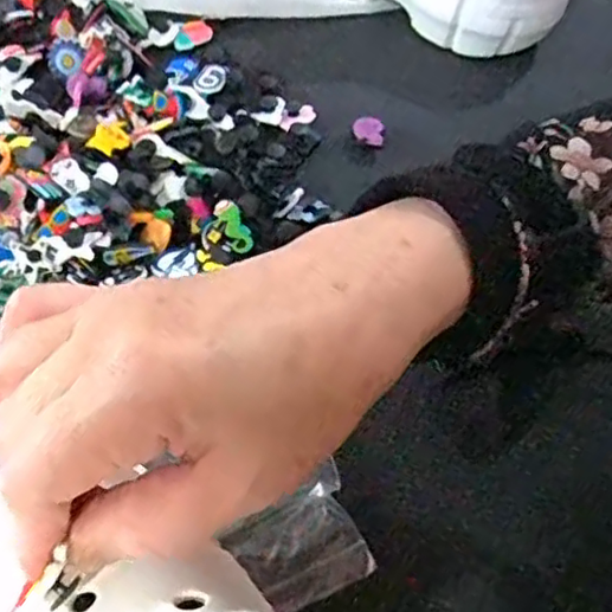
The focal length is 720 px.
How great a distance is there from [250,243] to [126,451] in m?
0.23

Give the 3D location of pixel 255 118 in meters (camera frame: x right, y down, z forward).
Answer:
(-0.033, -0.116, 0.458)

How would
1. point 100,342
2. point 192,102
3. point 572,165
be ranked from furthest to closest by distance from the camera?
1. point 192,102
2. point 572,165
3. point 100,342

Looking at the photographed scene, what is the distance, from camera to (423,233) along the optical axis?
21.9cm

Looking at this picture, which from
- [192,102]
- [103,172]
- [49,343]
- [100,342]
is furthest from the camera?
[192,102]

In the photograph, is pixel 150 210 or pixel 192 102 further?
pixel 192 102

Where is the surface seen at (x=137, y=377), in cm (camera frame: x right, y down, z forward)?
(-3.9, 1.7, 16.3)

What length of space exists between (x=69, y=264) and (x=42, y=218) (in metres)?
0.03

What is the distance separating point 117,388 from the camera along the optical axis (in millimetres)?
162

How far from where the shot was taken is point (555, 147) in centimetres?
26.4

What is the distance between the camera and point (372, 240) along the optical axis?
8.57 inches

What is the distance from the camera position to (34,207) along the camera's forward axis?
376mm

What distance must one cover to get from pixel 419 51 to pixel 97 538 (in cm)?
44.8

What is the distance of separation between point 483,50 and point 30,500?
17.92 inches

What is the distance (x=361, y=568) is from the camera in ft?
0.98

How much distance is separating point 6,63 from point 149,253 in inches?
7.51

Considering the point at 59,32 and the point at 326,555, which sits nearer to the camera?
the point at 326,555

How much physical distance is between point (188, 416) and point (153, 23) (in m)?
0.42

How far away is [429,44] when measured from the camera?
0.54 m

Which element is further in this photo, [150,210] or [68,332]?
[150,210]

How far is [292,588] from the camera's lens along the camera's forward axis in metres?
0.29

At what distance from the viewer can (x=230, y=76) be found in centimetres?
46.9

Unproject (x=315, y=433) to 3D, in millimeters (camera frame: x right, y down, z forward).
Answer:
(2, 34, 187)
